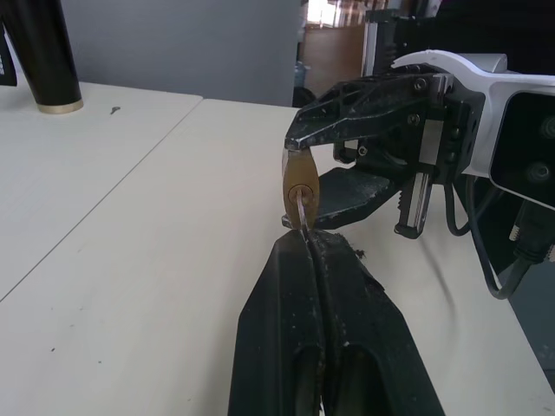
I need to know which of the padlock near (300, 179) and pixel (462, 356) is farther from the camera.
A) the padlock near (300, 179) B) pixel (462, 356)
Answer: B)
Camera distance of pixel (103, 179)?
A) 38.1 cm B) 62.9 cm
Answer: A)
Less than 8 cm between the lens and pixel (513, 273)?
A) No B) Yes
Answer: A)
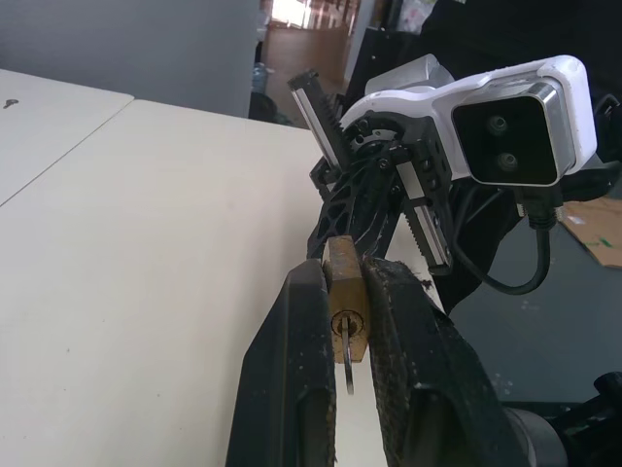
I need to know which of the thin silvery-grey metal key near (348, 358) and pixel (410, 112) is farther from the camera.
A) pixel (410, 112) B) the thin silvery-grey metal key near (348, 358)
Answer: A)
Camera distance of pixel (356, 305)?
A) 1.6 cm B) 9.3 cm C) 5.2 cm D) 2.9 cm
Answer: B)
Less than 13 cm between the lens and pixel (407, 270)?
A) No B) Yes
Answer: B)
